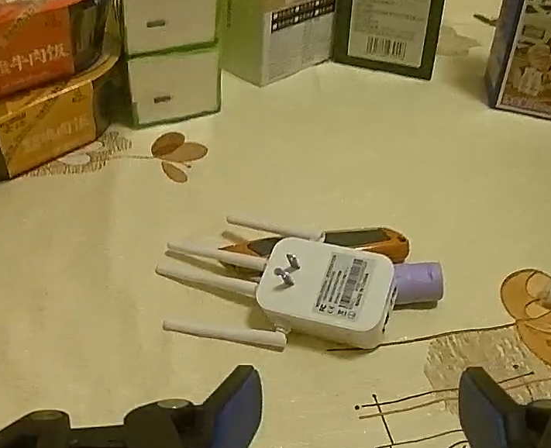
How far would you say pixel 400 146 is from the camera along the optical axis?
1.912ft

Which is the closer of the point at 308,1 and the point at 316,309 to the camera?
the point at 316,309

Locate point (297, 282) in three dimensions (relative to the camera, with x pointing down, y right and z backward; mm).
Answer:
(39, 15, -386)

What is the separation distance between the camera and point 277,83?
2.217 ft

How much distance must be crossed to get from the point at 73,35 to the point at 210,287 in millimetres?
260

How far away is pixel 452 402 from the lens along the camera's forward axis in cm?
35.3

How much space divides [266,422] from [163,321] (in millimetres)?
107

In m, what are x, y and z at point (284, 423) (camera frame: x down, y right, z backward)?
(0.123, 0.004, -0.344)

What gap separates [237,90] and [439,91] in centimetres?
24.3

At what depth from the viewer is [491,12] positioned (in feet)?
2.968

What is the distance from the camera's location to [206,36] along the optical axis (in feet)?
1.837

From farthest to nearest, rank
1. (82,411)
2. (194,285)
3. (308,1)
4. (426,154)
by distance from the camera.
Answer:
(308,1) > (426,154) > (194,285) > (82,411)

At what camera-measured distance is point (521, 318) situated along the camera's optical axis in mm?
408

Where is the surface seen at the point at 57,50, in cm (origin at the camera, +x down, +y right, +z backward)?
(-15.5, -20.1, -48.3)

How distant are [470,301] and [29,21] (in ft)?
1.404

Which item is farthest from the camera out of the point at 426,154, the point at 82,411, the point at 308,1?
the point at 308,1

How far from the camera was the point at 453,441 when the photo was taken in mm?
331

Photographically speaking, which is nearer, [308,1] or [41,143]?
[41,143]

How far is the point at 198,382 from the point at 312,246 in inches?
4.74

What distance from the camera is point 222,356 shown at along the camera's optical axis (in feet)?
1.258

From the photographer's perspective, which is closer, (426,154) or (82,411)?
(82,411)

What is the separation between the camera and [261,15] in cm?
61.0

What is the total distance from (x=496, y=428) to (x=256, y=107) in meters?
0.555
